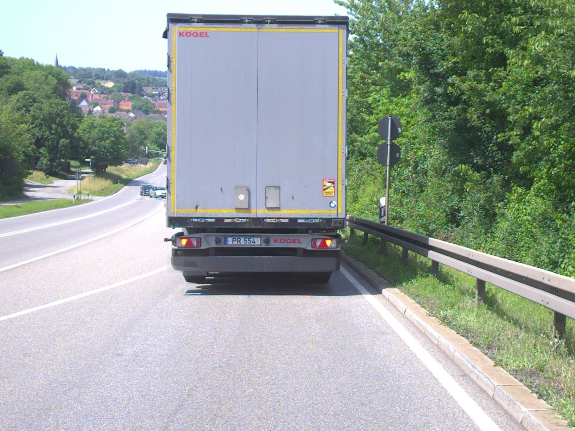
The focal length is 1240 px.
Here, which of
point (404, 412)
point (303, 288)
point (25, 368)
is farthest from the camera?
point (303, 288)

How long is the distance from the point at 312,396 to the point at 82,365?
2.46 metres

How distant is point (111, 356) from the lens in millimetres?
11211

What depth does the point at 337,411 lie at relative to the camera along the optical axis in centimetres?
853

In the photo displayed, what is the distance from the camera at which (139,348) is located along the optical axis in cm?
1185

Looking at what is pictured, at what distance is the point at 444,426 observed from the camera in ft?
26.7

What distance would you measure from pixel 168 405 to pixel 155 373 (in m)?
1.54

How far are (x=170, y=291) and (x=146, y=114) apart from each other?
270 cm

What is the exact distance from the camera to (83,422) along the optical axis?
8190 millimetres

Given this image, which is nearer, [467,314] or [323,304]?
[467,314]

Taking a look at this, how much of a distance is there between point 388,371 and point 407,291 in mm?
7287

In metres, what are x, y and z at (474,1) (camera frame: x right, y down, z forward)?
(3.77, -4.29, 24.96)

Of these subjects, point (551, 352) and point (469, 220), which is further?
point (469, 220)

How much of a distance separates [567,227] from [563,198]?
1392 millimetres

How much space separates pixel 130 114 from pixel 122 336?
17.6 ft

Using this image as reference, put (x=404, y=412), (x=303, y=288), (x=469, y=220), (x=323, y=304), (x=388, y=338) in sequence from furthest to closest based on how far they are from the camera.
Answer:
(x=469, y=220)
(x=303, y=288)
(x=323, y=304)
(x=388, y=338)
(x=404, y=412)

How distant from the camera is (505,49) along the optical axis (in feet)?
77.8

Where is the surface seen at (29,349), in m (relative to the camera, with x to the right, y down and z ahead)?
(-2.43, 1.26, 11.78)

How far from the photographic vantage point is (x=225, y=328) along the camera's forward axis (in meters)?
13.7

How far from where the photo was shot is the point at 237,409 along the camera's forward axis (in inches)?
340

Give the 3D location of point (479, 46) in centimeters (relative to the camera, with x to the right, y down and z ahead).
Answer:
(404, -353, 2606)

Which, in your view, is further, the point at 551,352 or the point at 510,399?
the point at 551,352

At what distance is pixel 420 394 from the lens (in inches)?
368
